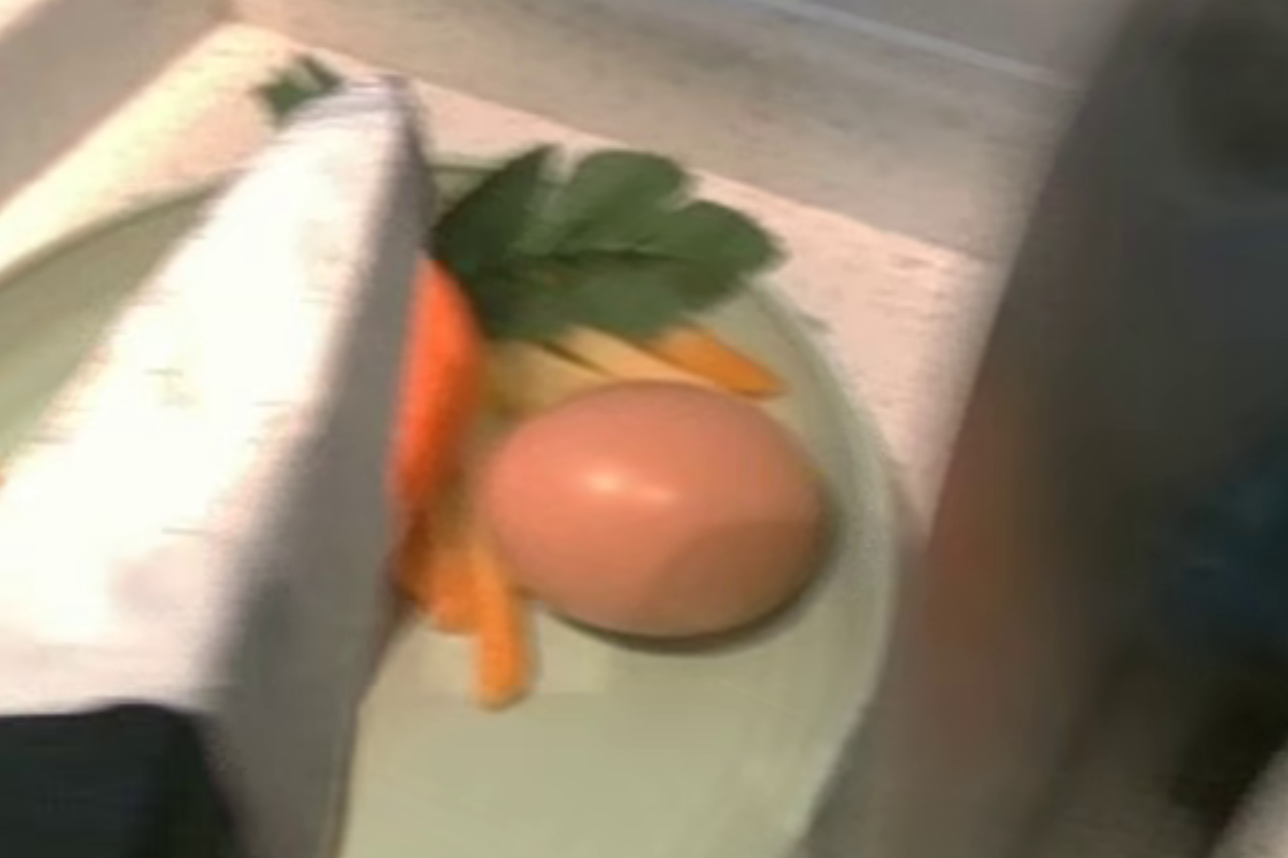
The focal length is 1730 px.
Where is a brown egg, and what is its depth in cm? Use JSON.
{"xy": [649, 492], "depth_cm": 29.5}
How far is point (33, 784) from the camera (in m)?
0.079
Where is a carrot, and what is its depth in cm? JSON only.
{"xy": [697, 338], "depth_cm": 34.6}
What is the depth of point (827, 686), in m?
0.292
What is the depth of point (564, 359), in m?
0.349
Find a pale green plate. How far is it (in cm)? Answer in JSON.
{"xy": [577, 824], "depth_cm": 28.6}
